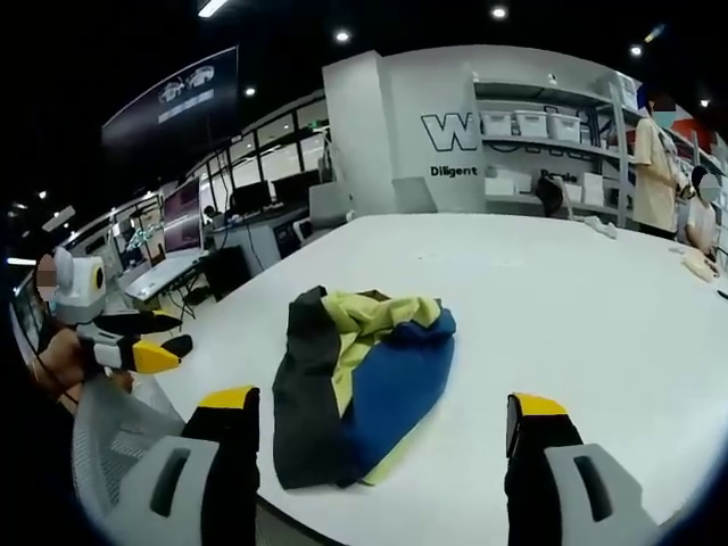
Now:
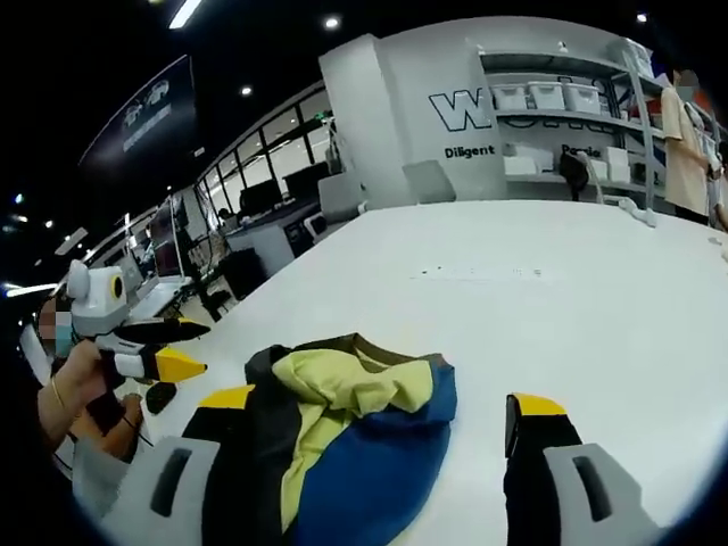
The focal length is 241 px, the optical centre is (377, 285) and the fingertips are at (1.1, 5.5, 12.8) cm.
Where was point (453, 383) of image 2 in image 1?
[451, 314]
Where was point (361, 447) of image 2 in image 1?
[391, 354]
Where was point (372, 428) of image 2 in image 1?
[400, 338]
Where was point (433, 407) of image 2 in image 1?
[442, 322]
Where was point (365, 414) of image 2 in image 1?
[397, 324]
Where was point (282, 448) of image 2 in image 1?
[327, 362]
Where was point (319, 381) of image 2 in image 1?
[358, 308]
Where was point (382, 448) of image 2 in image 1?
[406, 354]
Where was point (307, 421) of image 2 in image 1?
[345, 343]
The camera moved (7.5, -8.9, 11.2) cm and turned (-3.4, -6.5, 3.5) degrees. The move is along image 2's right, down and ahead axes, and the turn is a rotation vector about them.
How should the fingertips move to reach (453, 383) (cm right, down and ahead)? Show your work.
Same point in image 1: (451, 314)
Lens distortion: too large to triangulate
Depth ≈ 23.4 cm
Right of the camera ≈ 8.1 cm
Down from the camera ≈ 10.5 cm
Offset = (right, down, depth) - fingertips = (8.1, 10.5, 23.4) - (1.1, 5.5, 12.8) = (7.0, 5.0, 10.6) cm
Between the fingers? no
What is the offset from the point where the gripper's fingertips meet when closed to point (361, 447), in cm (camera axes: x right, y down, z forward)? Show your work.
Same point in image 1: (391, 354)
Lens distortion: too large to triangulate
Depth ≈ 19.2 cm
Right of the camera ≈ -1.6 cm
Down from the camera ≈ 15.6 cm
Offset = (right, down, depth) - fingertips = (-1.6, 15.6, 19.2) - (1.1, 5.5, 12.8) = (-2.7, 10.1, 6.4) cm
Between the fingers? no
